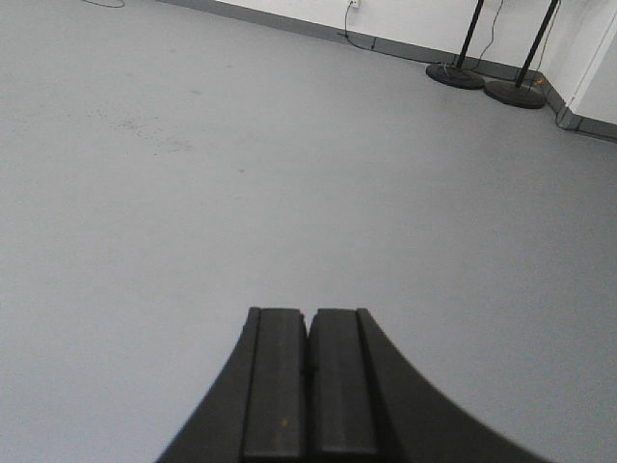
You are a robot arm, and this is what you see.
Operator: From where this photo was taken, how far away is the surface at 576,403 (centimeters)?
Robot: roughly 119.7cm
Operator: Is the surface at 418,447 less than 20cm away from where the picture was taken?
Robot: yes
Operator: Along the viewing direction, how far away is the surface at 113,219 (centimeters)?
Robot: roughly 147.6cm
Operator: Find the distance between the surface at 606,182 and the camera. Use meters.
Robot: roughly 2.163m
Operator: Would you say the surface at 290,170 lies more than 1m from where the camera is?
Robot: yes
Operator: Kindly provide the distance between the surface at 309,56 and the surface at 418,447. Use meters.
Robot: roughly 3.027m
